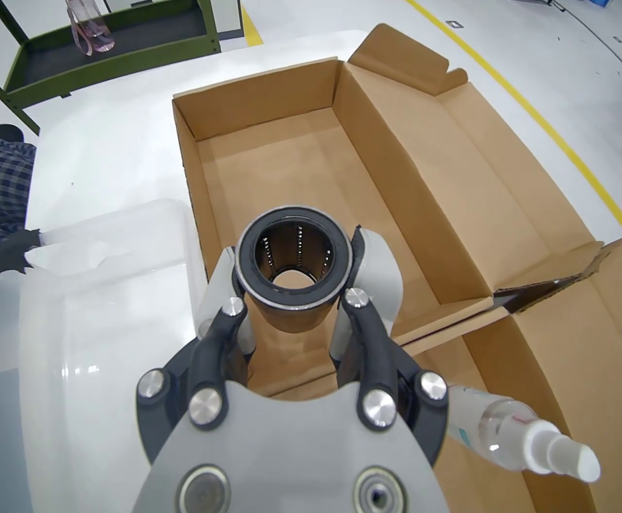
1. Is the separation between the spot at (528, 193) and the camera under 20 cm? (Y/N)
N
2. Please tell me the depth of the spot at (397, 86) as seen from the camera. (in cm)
~31.2 cm
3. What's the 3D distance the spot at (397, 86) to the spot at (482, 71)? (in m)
~1.777 m
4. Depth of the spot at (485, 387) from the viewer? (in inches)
~8.3 in
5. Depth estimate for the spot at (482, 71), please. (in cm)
~139.1 cm
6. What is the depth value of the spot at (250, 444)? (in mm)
~51 mm
